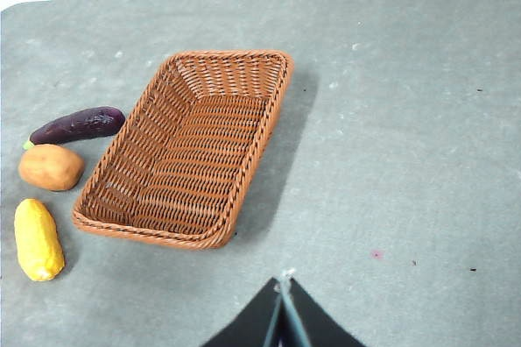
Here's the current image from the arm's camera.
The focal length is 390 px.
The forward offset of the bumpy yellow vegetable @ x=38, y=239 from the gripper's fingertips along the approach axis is 299 millimeters.
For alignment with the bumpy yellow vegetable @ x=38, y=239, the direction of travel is left.
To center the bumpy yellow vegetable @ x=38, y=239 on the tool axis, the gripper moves 286 millimeters left and 126 millimeters down.
